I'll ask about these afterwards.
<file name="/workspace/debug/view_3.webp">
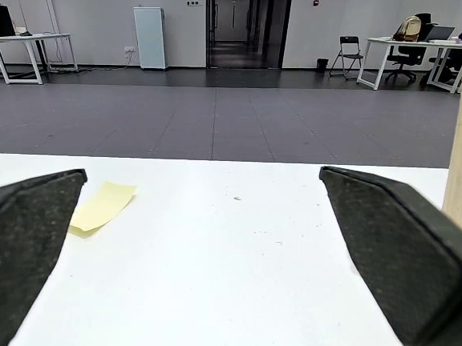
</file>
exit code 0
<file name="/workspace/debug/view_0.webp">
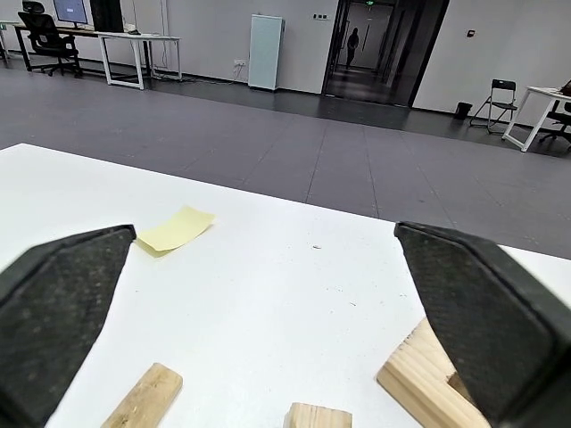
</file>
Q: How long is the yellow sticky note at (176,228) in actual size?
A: 8.4 centimetres
